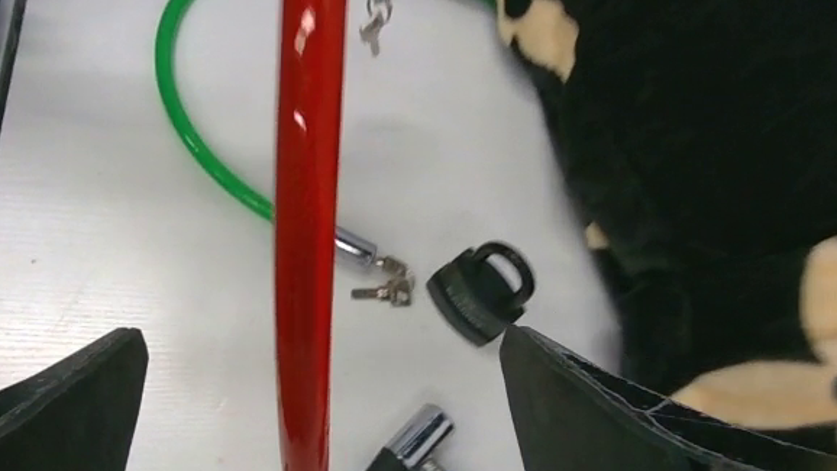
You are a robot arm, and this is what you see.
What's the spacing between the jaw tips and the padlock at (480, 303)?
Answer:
around 9.7 in
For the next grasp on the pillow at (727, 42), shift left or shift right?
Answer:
right
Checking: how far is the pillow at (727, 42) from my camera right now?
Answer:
around 13.9 in
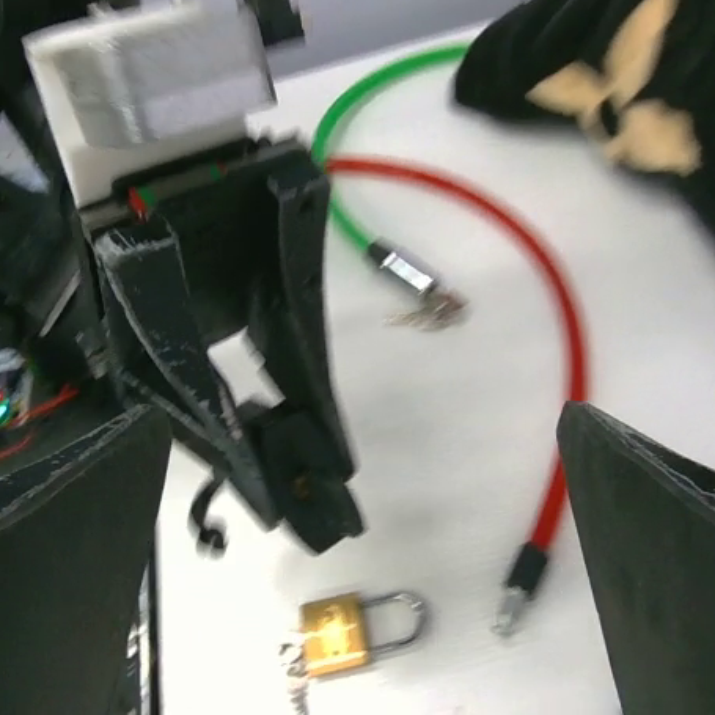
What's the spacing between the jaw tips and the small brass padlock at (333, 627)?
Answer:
around 9.6 in
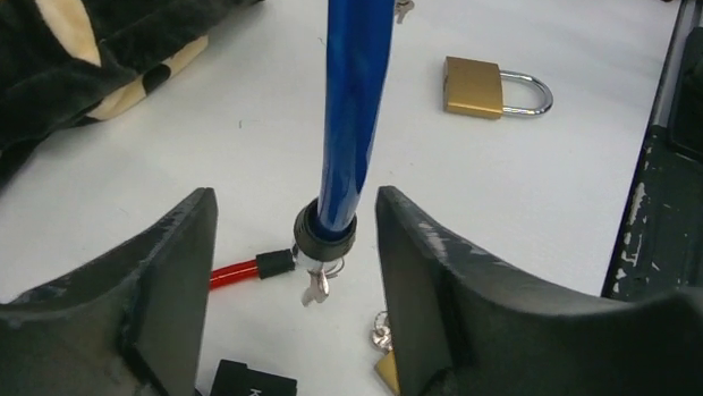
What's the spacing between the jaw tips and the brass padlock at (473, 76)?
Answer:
around 14.1 in
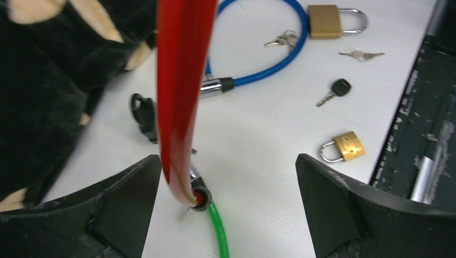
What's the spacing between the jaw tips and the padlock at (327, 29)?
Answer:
around 13.4 in
